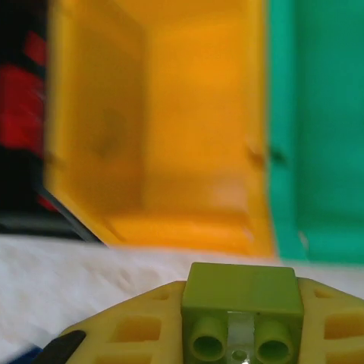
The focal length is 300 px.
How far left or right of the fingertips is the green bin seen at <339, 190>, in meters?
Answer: 0.073 meters right
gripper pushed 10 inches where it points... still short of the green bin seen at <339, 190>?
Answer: no
